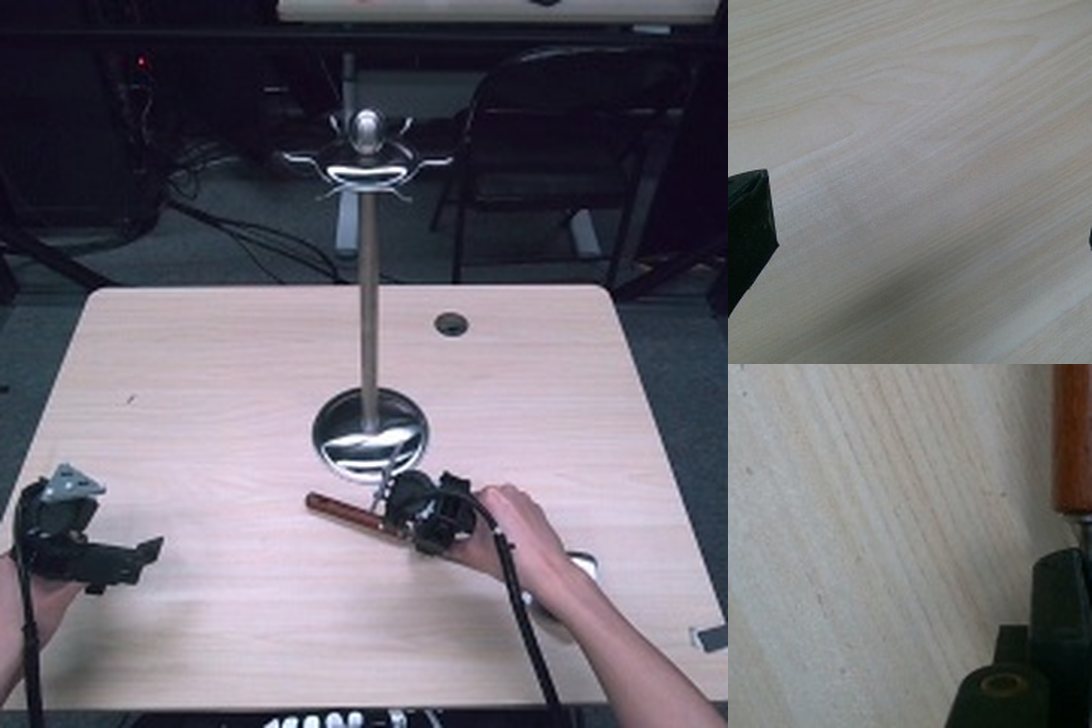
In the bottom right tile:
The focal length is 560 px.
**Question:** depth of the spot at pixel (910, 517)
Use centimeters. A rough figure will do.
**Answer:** About 11cm

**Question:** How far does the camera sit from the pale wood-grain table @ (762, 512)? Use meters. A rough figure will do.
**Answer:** About 0.12m

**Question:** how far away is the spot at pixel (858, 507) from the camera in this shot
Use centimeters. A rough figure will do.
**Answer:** About 11cm

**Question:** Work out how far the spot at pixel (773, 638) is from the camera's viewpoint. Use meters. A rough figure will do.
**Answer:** About 0.12m

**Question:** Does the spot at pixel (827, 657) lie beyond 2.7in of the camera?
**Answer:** Yes

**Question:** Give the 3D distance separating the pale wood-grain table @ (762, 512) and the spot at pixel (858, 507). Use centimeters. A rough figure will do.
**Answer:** About 2cm

